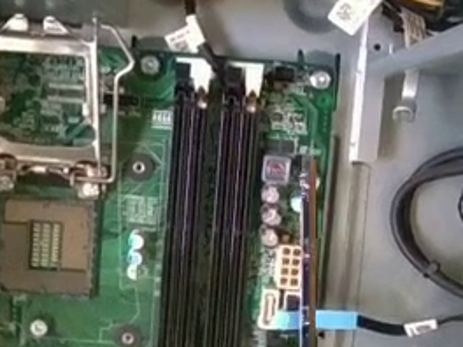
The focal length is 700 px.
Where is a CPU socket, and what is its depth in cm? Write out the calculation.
Pixel: (46, 237)
Edge pixels: (43, 292), (49, 201)
Span in pixels = sqrt((49 - 43)^2 + (292 - 201)^2) = 91 px
Physical span ≈ 3.9 cm
Depth = focal length * physical span / span in pixels = 700 * 3.9 / 91 = 30.0 cm
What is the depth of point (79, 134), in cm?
29.2
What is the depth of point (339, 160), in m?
0.306
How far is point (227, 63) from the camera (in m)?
0.285
